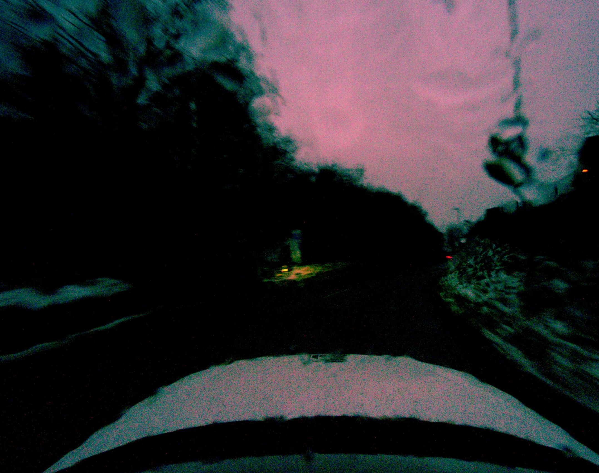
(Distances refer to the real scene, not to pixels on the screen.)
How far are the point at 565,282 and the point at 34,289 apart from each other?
11.3 meters

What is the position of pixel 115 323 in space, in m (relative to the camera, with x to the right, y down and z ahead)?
(-4.03, 1.92, 6.18)

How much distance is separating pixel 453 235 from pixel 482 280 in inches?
1256

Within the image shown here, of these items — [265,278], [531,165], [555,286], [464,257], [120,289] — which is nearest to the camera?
[555,286]

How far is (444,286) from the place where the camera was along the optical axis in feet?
29.7

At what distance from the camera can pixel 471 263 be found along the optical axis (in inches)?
501

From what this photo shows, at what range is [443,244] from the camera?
3665cm

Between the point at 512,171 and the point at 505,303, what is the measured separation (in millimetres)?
2830

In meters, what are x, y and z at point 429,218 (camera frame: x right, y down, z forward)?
(23.70, -3.06, 47.90)

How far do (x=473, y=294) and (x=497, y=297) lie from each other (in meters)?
0.73

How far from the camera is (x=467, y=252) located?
59.3 ft

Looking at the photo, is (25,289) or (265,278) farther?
(265,278)

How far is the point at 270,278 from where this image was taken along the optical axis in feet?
52.0

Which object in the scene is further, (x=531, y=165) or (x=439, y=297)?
(x=439, y=297)

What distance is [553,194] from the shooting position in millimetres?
11364

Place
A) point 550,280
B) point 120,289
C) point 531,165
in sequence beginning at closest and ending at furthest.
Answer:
1. point 550,280
2. point 531,165
3. point 120,289

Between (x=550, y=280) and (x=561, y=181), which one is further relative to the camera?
(x=561, y=181)

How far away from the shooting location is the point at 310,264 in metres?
17.6

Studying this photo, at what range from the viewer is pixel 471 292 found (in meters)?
7.36

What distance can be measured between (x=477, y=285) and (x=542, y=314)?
409 cm

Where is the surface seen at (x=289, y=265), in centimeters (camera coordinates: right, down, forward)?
(-53, 162, 1503)

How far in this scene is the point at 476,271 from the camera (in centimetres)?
1047

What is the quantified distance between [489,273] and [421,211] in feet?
126
